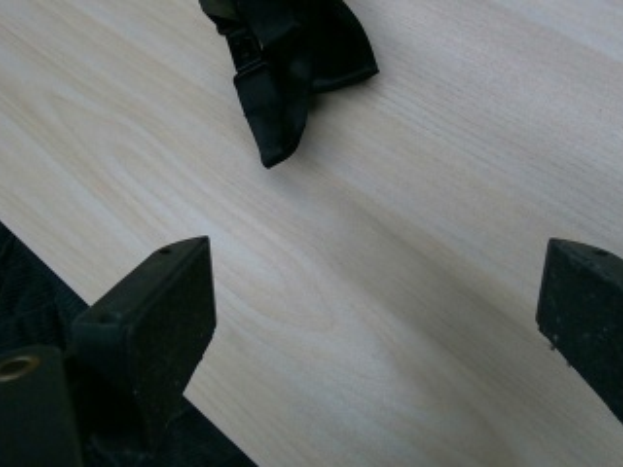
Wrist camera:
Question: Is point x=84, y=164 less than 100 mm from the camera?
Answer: no

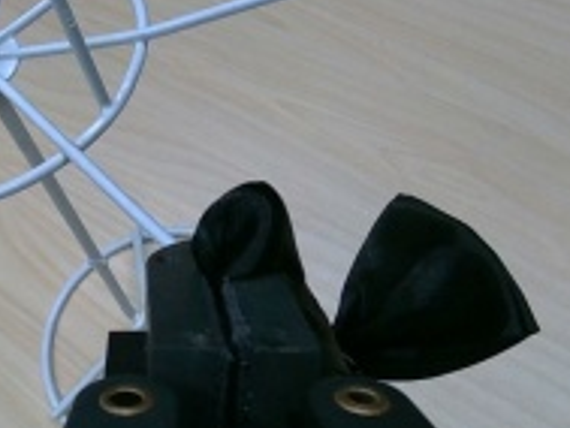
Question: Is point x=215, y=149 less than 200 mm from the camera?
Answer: no

